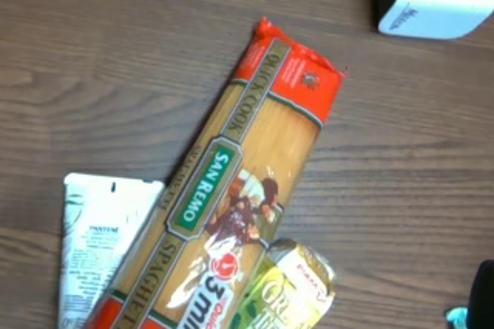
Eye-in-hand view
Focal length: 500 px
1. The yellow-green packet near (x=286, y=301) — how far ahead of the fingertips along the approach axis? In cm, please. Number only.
17.8
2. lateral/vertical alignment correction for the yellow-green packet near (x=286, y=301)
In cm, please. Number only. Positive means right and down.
(6.0, 19.4)
